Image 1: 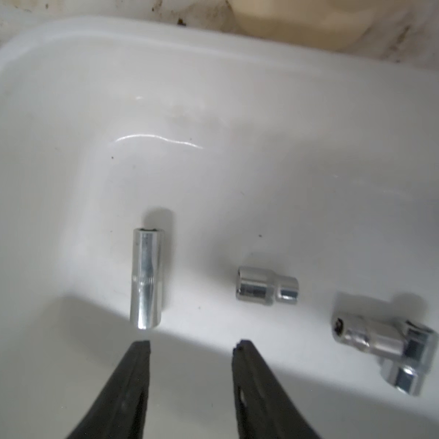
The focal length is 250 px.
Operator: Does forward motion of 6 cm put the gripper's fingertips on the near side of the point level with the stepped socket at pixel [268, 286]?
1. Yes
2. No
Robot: 2. No
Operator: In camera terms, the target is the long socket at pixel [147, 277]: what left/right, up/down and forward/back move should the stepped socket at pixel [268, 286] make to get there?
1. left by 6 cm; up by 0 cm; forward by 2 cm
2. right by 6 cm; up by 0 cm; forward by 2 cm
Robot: 1. left by 6 cm; up by 0 cm; forward by 2 cm
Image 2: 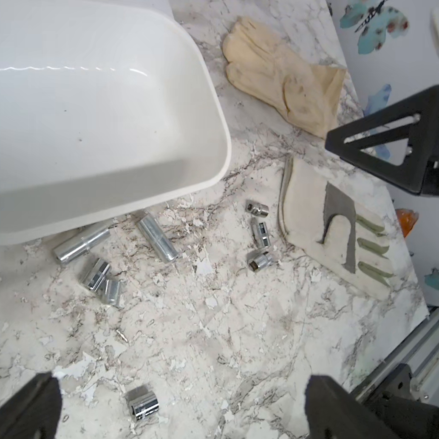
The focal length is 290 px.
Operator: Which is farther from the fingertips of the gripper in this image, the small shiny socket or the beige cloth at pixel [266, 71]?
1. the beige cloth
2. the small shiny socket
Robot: 1. the beige cloth
